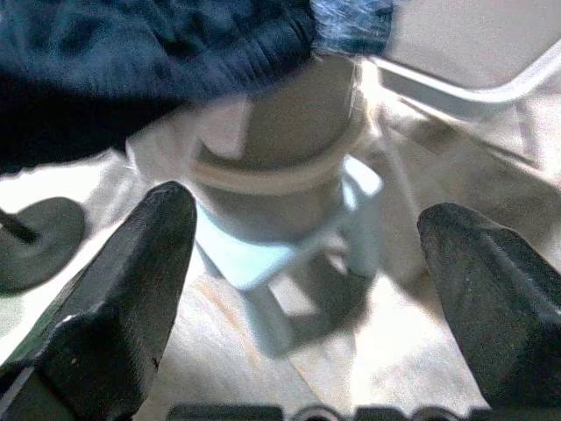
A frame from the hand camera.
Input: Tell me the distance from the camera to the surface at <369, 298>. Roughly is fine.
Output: 778 mm
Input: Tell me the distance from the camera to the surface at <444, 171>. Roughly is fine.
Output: 924 mm
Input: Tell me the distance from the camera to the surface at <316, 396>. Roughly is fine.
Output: 685 mm
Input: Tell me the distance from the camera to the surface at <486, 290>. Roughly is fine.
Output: 70 mm
